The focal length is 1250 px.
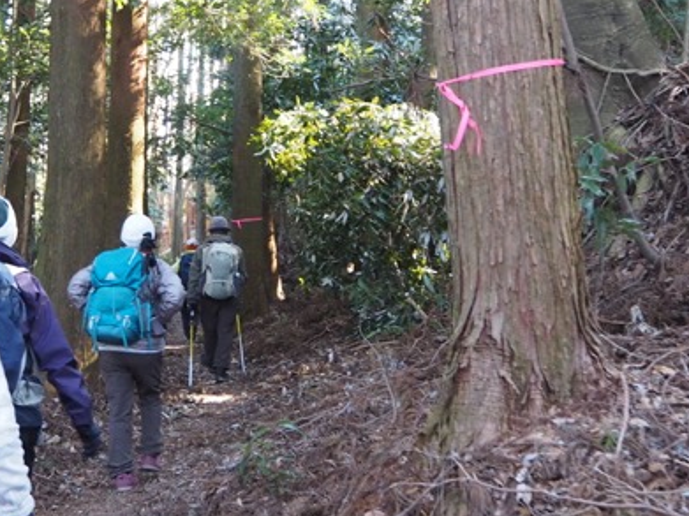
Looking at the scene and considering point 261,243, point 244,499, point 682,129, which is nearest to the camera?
point 244,499

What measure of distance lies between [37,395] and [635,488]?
9.13 ft

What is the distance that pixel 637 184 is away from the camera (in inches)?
348

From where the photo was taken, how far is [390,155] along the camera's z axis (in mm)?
14698

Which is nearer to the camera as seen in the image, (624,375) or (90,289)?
(624,375)

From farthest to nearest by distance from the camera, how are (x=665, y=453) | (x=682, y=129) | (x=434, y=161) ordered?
(x=434, y=161) → (x=682, y=129) → (x=665, y=453)

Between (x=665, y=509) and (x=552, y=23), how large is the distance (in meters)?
2.34

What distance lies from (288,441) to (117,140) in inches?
346

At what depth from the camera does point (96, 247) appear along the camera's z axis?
13.2 meters

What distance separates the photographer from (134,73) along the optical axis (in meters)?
16.5

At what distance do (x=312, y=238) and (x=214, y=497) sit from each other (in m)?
8.08

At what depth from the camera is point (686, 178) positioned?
8.63m

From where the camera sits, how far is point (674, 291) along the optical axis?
7286 millimetres

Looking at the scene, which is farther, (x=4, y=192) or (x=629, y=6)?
(x=4, y=192)

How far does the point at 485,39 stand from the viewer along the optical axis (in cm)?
566

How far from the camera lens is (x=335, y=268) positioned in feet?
51.0

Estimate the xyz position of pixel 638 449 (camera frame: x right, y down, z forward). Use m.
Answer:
(1.19, 0.78, 5.16)

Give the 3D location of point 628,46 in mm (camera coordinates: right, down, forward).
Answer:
(2193, -1640, 9865)

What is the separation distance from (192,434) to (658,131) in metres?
5.18

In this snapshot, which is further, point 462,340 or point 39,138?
point 39,138

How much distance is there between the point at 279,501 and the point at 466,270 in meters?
2.20

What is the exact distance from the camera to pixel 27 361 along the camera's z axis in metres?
5.73

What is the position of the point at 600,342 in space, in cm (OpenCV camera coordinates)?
(117, 39, 585)
